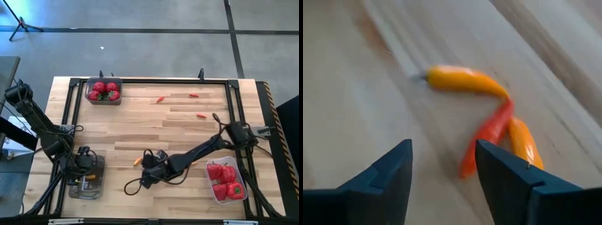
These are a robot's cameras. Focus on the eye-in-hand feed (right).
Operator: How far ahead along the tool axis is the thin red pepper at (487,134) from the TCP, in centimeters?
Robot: About 1.6 centimeters along the axis.
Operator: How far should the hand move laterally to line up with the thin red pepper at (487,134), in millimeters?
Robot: Roughly 25 millimeters to the right.
